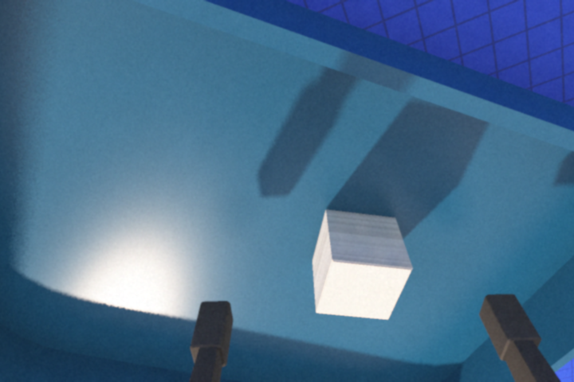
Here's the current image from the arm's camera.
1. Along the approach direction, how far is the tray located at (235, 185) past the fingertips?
2.1 cm
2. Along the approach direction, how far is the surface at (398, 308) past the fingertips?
2.4 cm
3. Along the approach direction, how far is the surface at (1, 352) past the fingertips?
1.4 cm
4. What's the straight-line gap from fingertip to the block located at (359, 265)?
2.2 cm
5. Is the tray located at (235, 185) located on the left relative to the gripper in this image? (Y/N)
Y
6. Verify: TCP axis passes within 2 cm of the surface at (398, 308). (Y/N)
N
